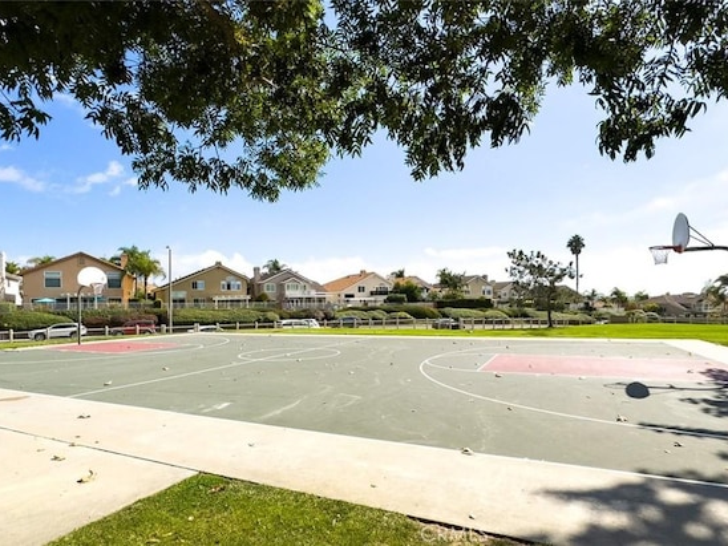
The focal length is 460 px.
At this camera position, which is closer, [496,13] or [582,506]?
[496,13]

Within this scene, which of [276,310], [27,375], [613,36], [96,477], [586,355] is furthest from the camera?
[276,310]

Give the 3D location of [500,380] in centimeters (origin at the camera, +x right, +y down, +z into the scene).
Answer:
(347, 274, 1178)

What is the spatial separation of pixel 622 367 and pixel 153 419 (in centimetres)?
1304

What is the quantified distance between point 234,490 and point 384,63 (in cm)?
433

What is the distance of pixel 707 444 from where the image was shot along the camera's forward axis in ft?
21.0

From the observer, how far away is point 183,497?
4.46 m

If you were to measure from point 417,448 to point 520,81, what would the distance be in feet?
15.1

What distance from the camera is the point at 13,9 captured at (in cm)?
261

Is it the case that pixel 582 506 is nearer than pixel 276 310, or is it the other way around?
pixel 582 506

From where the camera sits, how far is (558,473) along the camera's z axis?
5.13 m

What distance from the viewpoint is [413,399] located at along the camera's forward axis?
379 inches

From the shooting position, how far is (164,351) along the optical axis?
2075 centimetres

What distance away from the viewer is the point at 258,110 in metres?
4.97

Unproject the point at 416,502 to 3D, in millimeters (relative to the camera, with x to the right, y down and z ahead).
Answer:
(496, 2166, 4374)

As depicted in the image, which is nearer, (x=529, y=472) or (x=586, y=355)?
(x=529, y=472)

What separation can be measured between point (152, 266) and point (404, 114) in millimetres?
68766

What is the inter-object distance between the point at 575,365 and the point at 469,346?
7183mm

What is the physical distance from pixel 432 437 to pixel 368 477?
201 centimetres

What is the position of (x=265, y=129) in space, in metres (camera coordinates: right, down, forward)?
(-1.10, -1.59, 5.17)

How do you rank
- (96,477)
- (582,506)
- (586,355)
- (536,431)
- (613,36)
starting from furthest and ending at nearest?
(586,355)
(536,431)
(96,477)
(582,506)
(613,36)

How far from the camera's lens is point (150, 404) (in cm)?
926

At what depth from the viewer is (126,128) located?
451 centimetres
